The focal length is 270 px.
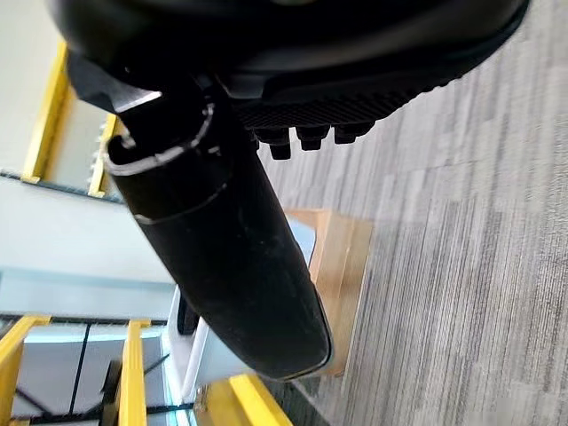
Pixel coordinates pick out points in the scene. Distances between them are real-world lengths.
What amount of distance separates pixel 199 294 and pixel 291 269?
0.025 metres

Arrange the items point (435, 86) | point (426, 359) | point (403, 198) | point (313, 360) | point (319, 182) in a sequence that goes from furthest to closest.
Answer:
point (319, 182), point (403, 198), point (426, 359), point (313, 360), point (435, 86)

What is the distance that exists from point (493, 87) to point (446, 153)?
0.565ft

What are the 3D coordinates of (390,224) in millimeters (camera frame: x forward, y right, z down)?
(832, 333, 10)

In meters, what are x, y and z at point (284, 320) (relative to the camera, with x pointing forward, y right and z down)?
(0.077, 0.000, 0.029)

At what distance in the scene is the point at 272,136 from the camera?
11.3 cm

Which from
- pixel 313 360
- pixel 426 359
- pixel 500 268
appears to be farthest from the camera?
pixel 426 359

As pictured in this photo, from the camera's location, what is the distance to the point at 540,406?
459mm

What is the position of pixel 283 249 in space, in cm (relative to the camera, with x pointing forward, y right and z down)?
(7.0, 0.0, 0.7)

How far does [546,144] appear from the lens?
0.531 m

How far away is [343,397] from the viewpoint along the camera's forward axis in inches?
33.49

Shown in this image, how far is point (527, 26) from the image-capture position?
0.593 meters

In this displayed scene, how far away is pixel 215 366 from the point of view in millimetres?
642

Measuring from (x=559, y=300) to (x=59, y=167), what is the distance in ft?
9.305

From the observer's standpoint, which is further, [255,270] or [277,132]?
[277,132]

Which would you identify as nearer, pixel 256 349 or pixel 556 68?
pixel 256 349

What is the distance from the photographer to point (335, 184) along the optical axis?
113.1 cm

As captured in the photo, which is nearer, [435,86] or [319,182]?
[435,86]

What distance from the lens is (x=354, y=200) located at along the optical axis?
39.46 inches

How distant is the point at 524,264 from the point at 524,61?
0.449 m

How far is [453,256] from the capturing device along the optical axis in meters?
0.652

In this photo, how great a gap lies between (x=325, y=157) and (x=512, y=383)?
3.246 feet

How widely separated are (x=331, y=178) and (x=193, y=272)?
45.01 inches
